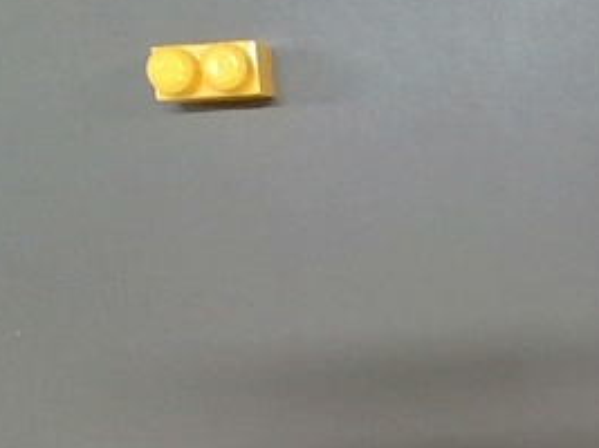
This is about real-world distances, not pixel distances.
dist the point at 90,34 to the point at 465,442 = 0.354m
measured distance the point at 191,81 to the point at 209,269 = 0.125m
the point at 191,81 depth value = 0.528m
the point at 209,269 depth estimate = 0.585m
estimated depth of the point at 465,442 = 0.559m
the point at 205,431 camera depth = 0.595m
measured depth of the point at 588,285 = 0.535m
